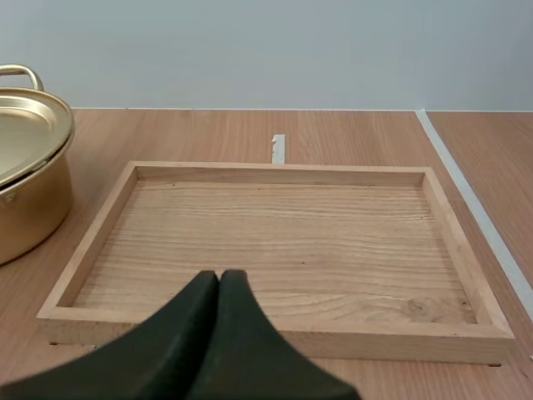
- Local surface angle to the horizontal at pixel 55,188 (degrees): 76 deg
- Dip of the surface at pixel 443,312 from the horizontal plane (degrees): 0 deg
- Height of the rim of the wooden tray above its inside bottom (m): 0.015 m
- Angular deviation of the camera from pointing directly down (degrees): 51 deg
